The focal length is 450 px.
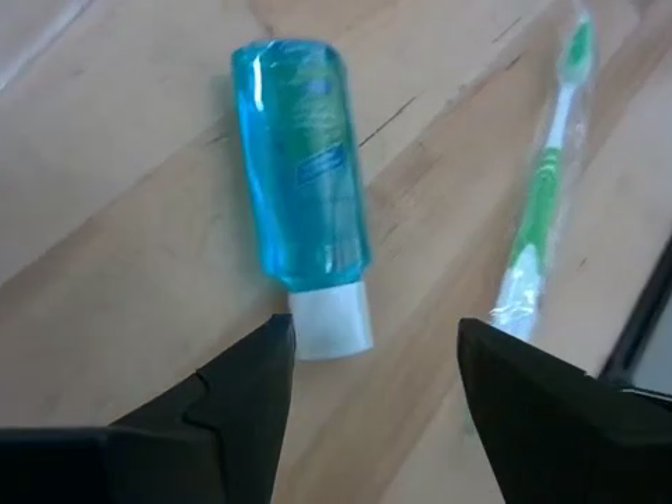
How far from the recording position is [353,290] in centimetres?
12.5

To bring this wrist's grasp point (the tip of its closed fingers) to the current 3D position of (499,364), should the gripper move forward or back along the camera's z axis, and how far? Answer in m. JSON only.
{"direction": "back", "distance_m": 0.025}

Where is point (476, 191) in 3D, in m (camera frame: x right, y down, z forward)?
(0.056, -0.024, 0.180)

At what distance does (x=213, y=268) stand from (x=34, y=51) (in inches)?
2.78

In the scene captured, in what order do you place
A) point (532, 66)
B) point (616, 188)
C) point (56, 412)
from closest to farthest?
point (56, 412), point (532, 66), point (616, 188)

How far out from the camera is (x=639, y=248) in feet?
0.755

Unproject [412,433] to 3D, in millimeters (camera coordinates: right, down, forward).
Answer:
(26, 63, 155)

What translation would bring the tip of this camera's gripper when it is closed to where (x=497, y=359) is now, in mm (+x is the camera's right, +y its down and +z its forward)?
(20, 0, -24)

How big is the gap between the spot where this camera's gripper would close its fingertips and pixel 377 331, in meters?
0.044

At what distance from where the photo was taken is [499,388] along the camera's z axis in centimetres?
8.5

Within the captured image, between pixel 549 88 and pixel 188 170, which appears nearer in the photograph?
pixel 188 170

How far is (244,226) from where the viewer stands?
13.5 cm

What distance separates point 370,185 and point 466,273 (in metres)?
0.052

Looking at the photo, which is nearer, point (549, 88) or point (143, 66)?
point (143, 66)

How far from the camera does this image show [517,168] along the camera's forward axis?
19.2cm

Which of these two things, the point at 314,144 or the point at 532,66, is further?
the point at 532,66

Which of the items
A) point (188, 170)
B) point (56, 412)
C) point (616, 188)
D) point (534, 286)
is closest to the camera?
point (56, 412)

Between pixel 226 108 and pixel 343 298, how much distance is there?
67mm

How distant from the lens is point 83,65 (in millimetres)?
118

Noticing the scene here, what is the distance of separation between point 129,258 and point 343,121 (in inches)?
2.74

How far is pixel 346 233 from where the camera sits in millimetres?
124

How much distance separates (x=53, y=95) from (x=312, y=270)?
0.080 m

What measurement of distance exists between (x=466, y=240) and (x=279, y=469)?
0.345 ft

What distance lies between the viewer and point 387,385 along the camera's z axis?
152mm

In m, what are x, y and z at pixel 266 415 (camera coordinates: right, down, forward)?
(-0.012, 0.029, 0.080)

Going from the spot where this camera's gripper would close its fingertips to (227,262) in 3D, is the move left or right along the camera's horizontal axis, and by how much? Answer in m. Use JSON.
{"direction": "left", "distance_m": 0.041}

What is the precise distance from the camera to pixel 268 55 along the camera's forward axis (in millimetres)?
123
